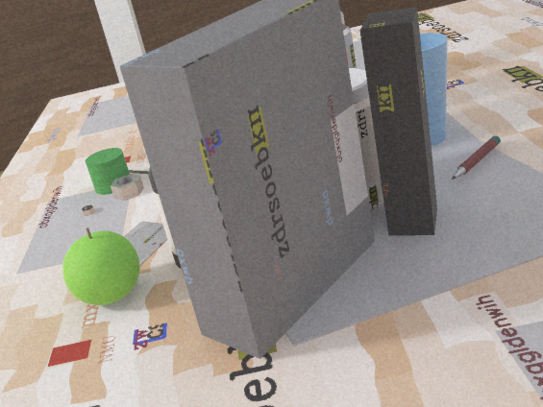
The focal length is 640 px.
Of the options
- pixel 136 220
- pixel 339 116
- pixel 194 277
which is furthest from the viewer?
pixel 136 220

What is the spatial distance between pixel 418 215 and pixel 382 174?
0.047 meters

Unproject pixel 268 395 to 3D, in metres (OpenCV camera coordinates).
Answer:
(-0.002, 0.127, 0.431)

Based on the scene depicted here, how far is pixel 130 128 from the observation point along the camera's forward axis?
38.22 inches

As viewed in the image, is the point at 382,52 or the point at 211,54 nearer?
the point at 211,54

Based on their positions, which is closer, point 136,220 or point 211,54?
point 211,54

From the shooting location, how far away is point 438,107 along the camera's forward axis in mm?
686

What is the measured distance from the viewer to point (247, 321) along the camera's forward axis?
17.55 inches

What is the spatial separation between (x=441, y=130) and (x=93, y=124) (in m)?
0.573

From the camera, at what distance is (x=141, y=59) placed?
39.5 cm

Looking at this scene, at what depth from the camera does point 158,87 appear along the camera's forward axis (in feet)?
1.253

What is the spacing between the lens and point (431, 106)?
2.237 feet

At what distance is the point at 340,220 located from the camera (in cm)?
51.5

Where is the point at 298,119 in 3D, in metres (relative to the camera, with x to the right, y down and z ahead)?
(0.019, -0.059, 0.451)

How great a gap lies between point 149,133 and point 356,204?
0.641 ft

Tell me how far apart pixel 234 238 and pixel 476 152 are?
336mm

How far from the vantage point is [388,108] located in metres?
0.509
